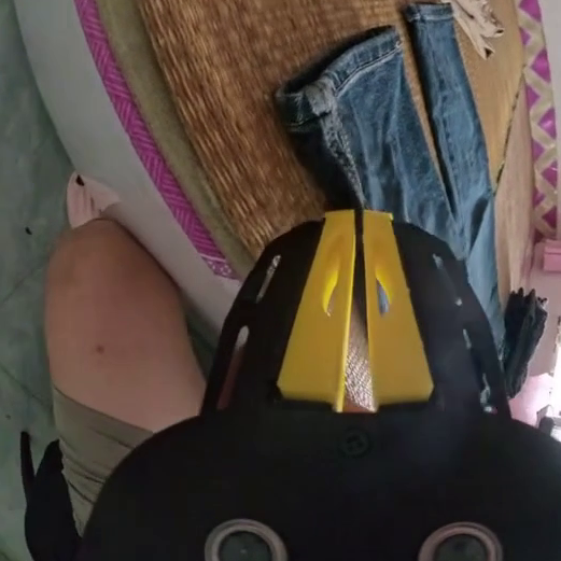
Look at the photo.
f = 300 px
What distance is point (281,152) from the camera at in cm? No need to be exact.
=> 20
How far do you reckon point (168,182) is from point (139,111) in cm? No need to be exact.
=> 5
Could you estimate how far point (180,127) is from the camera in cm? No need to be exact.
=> 16
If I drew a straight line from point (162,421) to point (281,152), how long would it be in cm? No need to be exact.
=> 42
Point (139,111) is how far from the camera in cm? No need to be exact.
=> 16
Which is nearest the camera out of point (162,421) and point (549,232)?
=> point (162,421)
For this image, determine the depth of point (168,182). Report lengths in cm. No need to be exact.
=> 19
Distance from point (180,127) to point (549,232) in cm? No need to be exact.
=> 333
